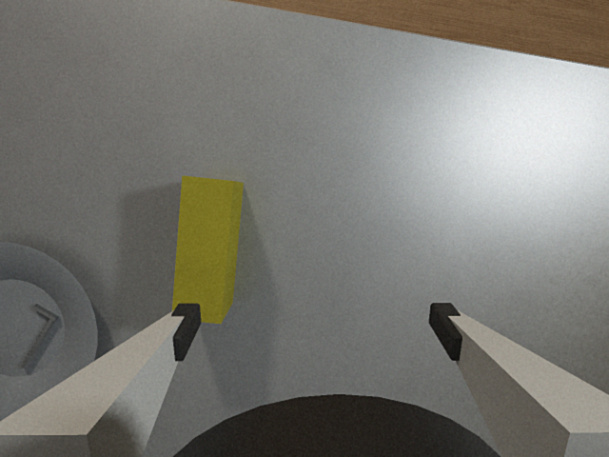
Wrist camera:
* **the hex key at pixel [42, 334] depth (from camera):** 32.0 centimetres.
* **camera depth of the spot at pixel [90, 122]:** 31.3 centimetres.
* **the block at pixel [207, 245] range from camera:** 27.2 centimetres.
